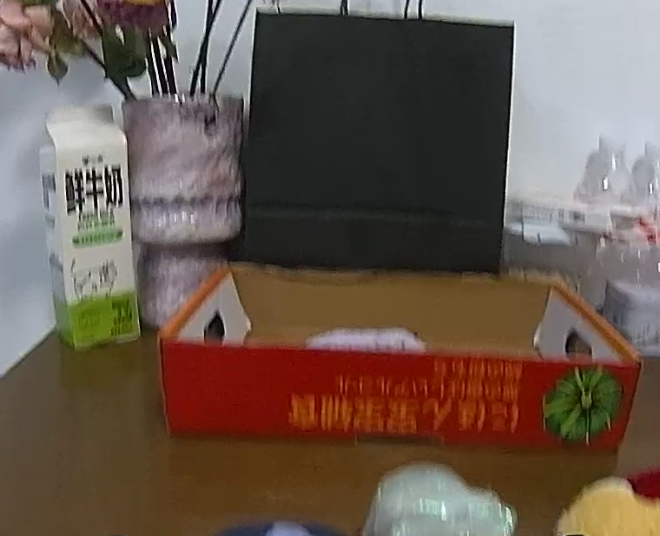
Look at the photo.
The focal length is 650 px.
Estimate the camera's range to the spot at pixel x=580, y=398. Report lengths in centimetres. 41.1
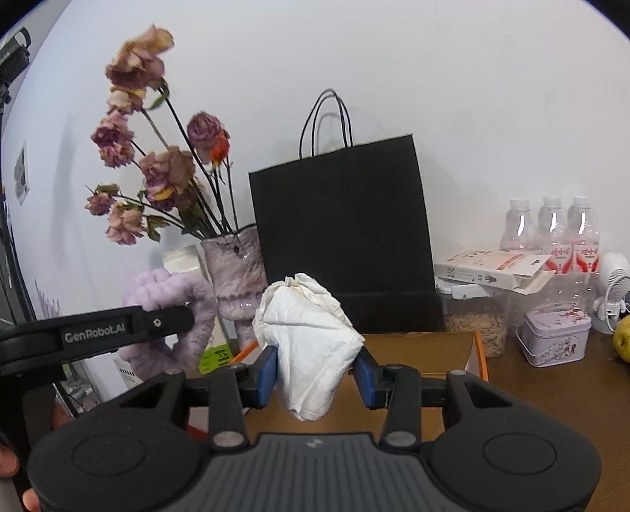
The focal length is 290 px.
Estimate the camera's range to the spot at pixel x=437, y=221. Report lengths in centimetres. 44.3
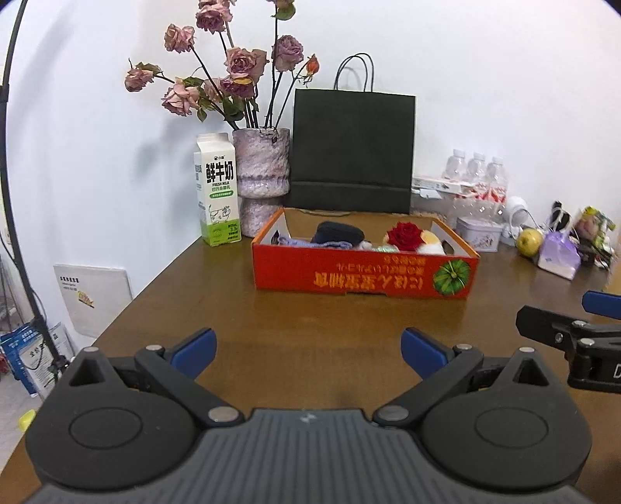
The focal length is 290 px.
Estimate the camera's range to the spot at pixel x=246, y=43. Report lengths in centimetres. 56.4
